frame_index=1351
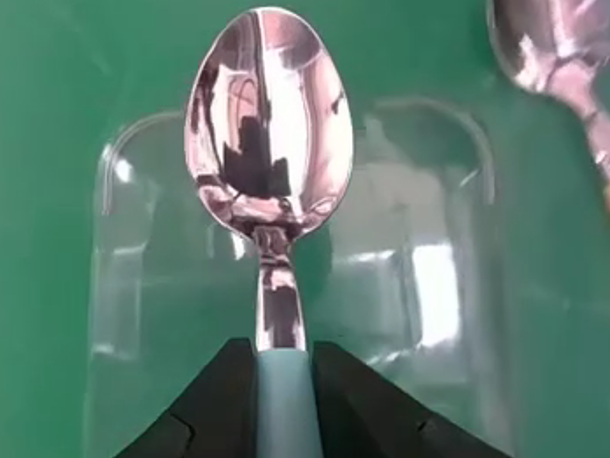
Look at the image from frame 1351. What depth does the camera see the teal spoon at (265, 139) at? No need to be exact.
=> It's roughly 13 centimetres from the lens.
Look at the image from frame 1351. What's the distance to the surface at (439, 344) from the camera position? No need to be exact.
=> Its depth is about 20 centimetres.
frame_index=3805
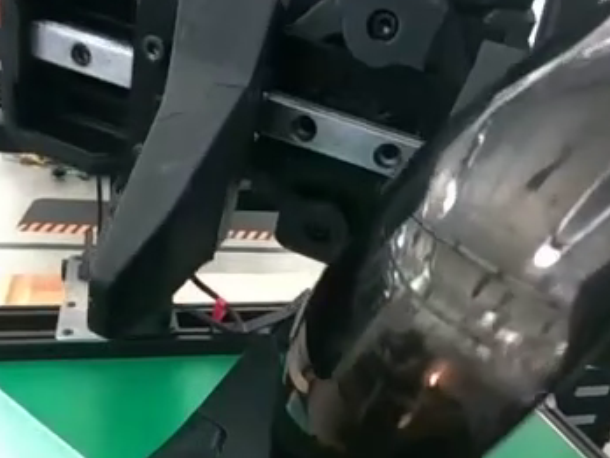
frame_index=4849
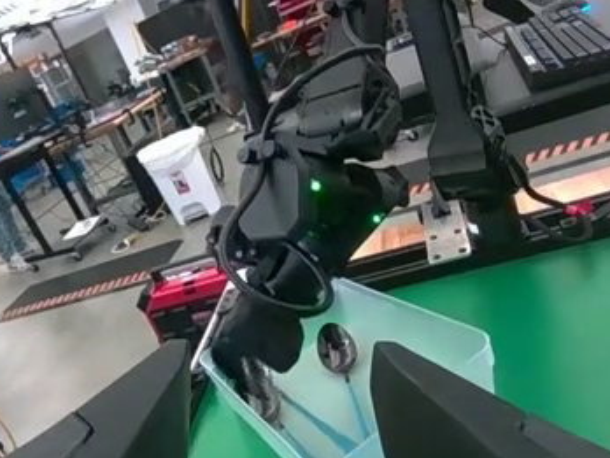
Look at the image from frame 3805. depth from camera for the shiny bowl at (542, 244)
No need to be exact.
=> Estimated at 6 centimetres.
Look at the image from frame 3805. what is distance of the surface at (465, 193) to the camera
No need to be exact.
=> Estimated at 7 centimetres.
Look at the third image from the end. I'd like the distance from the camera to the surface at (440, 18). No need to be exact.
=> Estimated at 23 centimetres.
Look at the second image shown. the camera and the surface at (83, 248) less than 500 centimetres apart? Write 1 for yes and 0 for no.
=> 1
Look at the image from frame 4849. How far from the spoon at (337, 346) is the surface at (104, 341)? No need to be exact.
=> Looks like 260 centimetres.
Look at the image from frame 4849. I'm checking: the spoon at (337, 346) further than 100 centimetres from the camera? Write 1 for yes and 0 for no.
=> 0
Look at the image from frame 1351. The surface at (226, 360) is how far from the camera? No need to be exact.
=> Approximately 9 centimetres.
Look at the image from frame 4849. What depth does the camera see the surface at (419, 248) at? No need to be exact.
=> Close to 76 centimetres.
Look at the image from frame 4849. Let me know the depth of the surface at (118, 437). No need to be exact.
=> Around 6 centimetres.
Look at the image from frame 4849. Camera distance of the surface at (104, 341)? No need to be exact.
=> Maybe 293 centimetres.
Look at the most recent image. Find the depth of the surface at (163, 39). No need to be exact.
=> The depth is 535 centimetres.
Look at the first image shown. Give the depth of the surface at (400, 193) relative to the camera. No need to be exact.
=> I'd say 21 centimetres.
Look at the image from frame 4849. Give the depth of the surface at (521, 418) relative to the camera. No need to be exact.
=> Depth: 8 centimetres.
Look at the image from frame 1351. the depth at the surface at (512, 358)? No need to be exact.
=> Roughly 20 centimetres.
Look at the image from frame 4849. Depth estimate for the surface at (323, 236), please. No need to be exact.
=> The camera is 44 centimetres from the surface at (323, 236).
